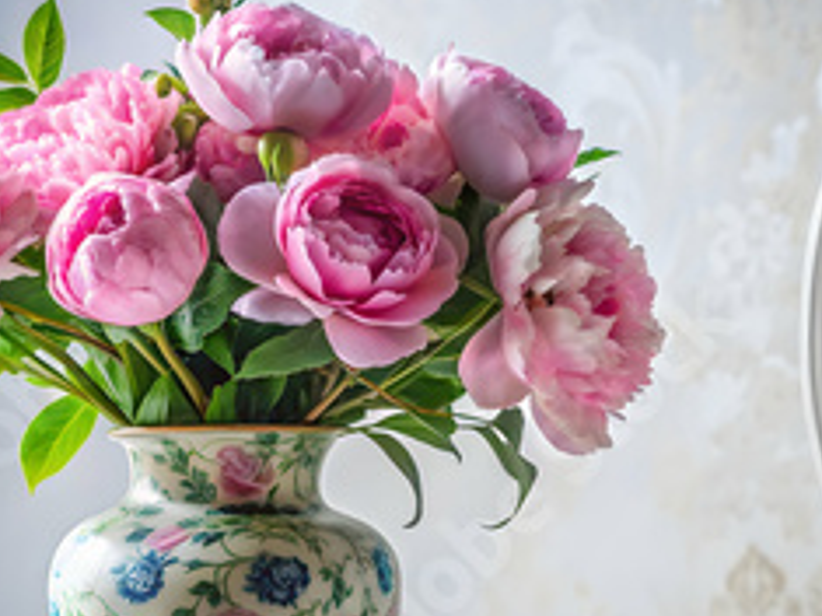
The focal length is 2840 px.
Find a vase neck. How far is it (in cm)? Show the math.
Pixel: (225, 467)
Edge pixels: (131, 463), (320, 467)
Size in pixels = √((320 − 131)² + (467 − 463)²) = 189 px
Actual size ≈ 9.8 cm
Distance from the camera = focal length × actual size / size in pixels = 2840 × 9.8 / 189 = 147.3 cm
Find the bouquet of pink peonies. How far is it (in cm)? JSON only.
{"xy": [246, 243], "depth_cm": 138.1}
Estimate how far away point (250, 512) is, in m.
1.467
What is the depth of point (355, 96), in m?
1.419
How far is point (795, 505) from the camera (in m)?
2.031
